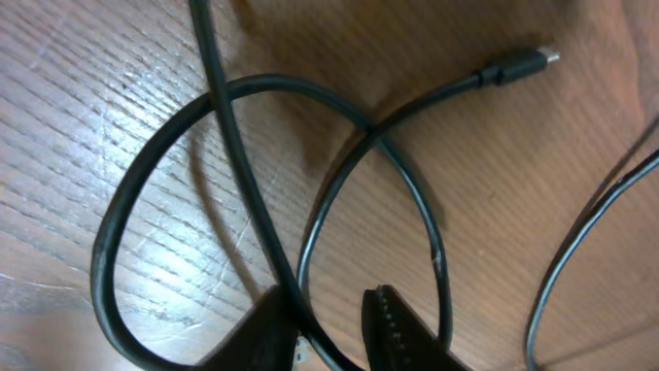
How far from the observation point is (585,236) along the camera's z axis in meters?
0.168

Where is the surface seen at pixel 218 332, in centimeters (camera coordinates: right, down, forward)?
(-5.0, 6.5, 14.8)

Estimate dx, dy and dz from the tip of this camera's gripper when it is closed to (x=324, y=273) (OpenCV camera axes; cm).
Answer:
(-0.2, 0.4, 5.0)

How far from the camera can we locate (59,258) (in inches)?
4.67

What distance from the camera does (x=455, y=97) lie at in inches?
4.76

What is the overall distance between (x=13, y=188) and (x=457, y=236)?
0.166 metres

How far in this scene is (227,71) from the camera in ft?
0.337

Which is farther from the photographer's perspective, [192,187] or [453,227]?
[453,227]

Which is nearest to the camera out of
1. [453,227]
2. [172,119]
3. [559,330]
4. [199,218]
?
[172,119]

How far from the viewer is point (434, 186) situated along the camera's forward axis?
0.446 feet

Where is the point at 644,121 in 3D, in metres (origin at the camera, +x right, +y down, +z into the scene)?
(0.134, -0.028, 0.142)

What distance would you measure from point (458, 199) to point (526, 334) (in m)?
0.115

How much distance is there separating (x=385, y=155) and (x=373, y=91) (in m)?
0.025

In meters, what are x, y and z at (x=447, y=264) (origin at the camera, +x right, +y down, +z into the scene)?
(0.054, 0.037, 0.157)

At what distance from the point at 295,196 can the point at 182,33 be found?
0.209ft

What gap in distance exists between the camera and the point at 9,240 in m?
0.113

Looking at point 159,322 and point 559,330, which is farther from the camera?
point 559,330

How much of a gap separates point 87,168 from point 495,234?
0.541 feet

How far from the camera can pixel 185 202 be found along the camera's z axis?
0.119 m

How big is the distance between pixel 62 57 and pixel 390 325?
0.369 ft

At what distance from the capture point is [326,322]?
0.519ft

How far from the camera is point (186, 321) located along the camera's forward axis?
5.59 inches

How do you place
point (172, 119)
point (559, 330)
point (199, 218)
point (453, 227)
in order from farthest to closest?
1. point (559, 330)
2. point (453, 227)
3. point (199, 218)
4. point (172, 119)

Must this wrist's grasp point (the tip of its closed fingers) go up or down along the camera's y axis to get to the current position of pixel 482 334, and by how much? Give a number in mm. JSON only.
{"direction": "down", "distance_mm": 50}

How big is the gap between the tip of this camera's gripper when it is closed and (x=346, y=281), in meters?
0.056

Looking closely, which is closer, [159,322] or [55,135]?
[55,135]

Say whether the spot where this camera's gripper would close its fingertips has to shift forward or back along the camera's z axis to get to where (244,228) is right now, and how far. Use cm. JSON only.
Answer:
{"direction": "forward", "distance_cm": 3.3}
